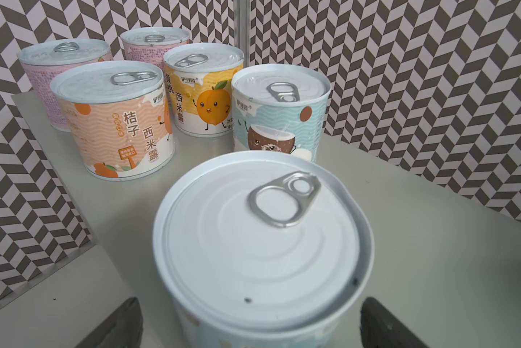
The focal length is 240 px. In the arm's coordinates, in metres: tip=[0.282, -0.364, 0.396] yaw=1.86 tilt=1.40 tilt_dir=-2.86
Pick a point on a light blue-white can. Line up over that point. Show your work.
Light blue-white can: at (265, 243)
Going straight down, the gripper lands at: (246, 311)
Error right in the picture ≈ 0.006 m
Error up in the picture ≈ 0.007 m
Picture right, in the arm's axes = (cos(yaw), sin(yaw)) = (cos(1.86), sin(1.86)) = (-0.285, 0.958)
Picture up, in the arm's axes = (-sin(yaw), cos(yaw)) = (-0.958, -0.285)
Move = error right · picture right + error up · picture up = 0.006 · (-0.285, 0.958) + 0.007 · (-0.958, -0.285) = (-0.008, 0.004) m
Goal = tip + move = (0.282, -0.364) + (-0.008, 0.004) = (0.274, -0.360) m
Distance to move = √((-0.008)² + 0.004²) = 0.009 m
Lined up before the move (within 0.02 m)? 0.009 < 0.02, so yes
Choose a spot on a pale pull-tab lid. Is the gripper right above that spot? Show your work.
Pale pull-tab lid: at (298, 184)
Going straight down, the gripper lands at: (246, 311)
Error right in the picture ≈ 0.023 m
Error up in the picture ≈ 0.036 m
Picture right, in the arm's axes = (cos(yaw), sin(yaw)) = (cos(1.86), sin(1.86)) = (-0.285, 0.958)
Picture up, in the arm's axes = (-sin(yaw), cos(yaw)) = (-0.958, -0.285)
Move = error right · picture right + error up · picture up = 0.023 · (-0.285, 0.958) + 0.036 · (-0.958, -0.285) = (-0.041, 0.012) m
Goal = tip + move = (0.282, -0.364) + (-0.041, 0.012) = (0.241, -0.352) m
Distance to move = √((-0.041)² + 0.012²) = 0.043 m
Lined up (within 0.02 m)? 0.043 ≥ 0.02, so no
